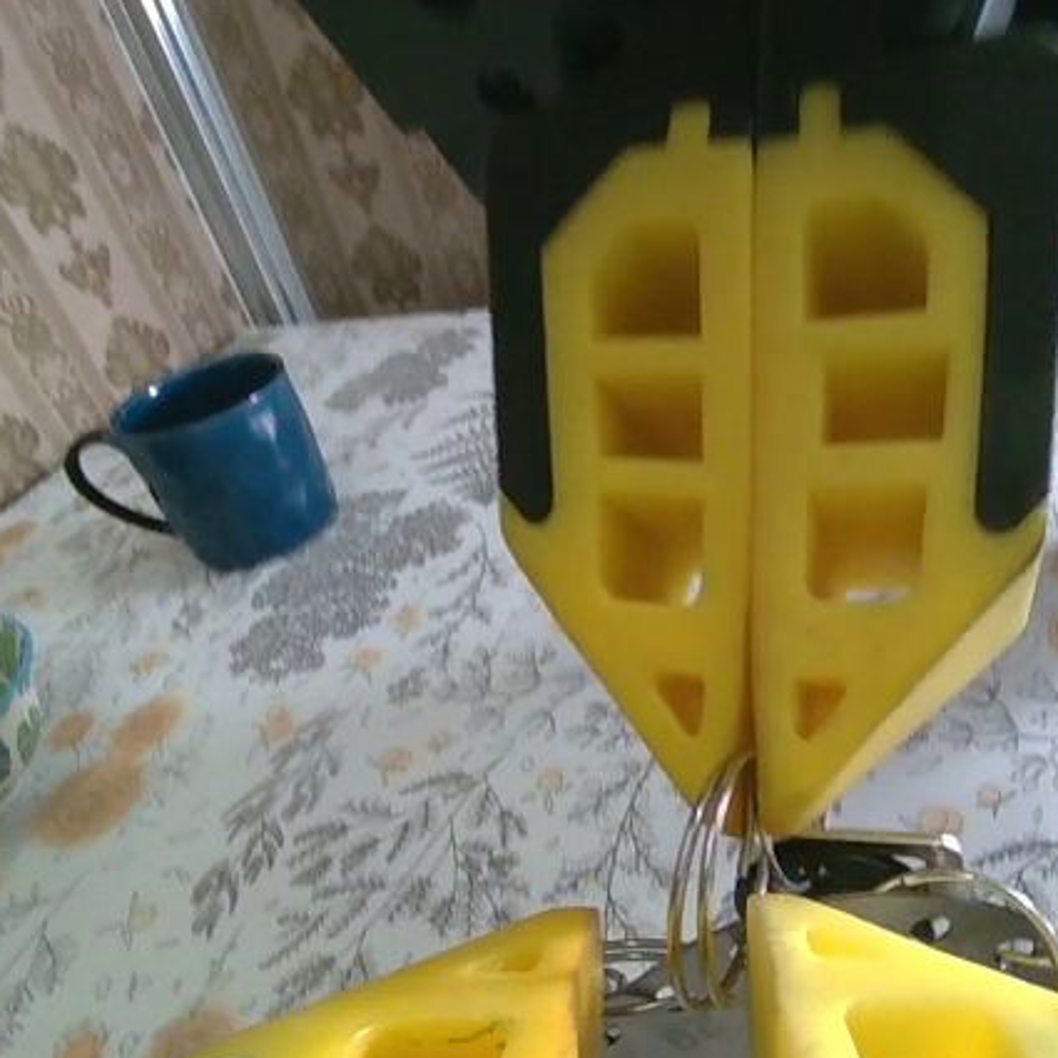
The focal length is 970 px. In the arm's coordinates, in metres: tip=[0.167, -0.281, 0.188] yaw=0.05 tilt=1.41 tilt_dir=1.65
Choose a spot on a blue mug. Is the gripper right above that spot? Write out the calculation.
Blue mug: pixel (217, 436)
Spot straight below the gripper: below the image
Offset right in the image: about -0.230 m
Offset up in the image: about 0.360 m
Image right, in the arm's axes = (cos(yaw), sin(yaw)) = (cos(0.05), sin(0.05)) = (0.999, 0.050)
Image up, in the arm's axes = (-sin(yaw), cos(yaw)) = (-0.050, 0.999)
Move = offset right * image right + offset up * image up = -0.230 * (0.999, 0.050) + 0.360 * (-0.050, 0.999) = (-0.248, 0.348) m
Target = tip + move = (0.167, -0.281) + (-0.248, 0.348) = (-0.081, 0.067) m
Length of the move = sqrt((-0.248)^2 + 0.348^2) = 0.427 m
Lined up (within 0.02 m)? 0.427 >= 0.02, so no
